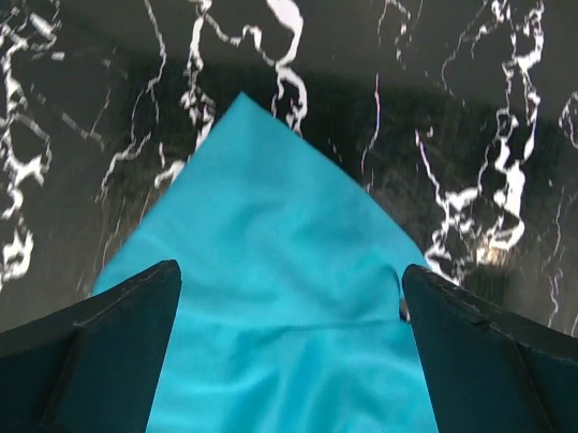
Tell me if the point at (355, 31) is nearer to the camera than 0.1 m. Yes or no?
No.
What's the camera's distance to the point at (69, 208) in m?
0.238
Estimate depth: the point at (346, 198). (in m)
0.237
Estimate how far the point at (355, 31) lies from the point at (444, 343) in the physical scene. (in m)
0.175
What's the depth of the point at (484, 208) in this frame in m?
0.243
I need the actual distance from the point at (346, 198) to the point at (69, 208), not the on-screen one. (in m)
0.158
Would you say the point at (166, 26) sits under 0.12 m away from the camera? Yes or no?
No.
